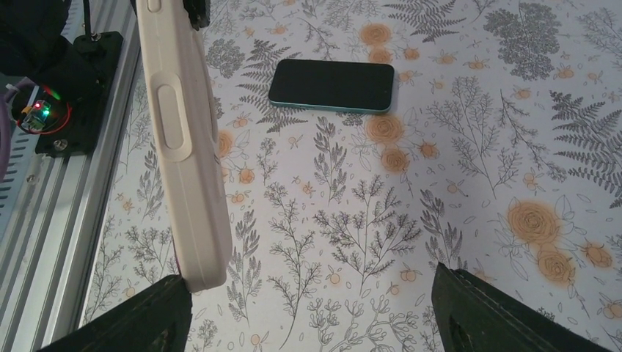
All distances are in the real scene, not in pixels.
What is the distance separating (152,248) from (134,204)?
0.060m

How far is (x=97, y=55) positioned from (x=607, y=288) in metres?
0.641

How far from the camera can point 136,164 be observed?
37.2 cm

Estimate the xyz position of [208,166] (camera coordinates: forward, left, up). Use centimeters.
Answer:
(10.1, 3.3, 0.4)

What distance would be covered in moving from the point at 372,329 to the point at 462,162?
19.0 cm

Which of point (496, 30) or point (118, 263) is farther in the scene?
point (496, 30)

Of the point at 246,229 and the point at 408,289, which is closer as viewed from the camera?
the point at 408,289

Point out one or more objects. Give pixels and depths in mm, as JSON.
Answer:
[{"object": "beige case", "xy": [183, 147], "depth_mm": 91}, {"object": "bare black phone", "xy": [331, 84], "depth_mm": 378}]

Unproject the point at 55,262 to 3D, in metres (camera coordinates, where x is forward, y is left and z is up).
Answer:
(0.329, 0.271, -0.089)

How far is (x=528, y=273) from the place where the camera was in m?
0.280

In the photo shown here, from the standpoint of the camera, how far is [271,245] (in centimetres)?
31.5

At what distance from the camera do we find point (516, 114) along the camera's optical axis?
0.345 meters

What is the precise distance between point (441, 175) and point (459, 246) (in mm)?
74

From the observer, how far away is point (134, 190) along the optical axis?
1.174ft

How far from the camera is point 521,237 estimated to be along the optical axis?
293 mm

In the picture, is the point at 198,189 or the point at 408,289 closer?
the point at 198,189

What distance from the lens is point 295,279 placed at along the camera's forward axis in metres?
0.299

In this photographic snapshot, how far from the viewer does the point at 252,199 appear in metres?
0.338
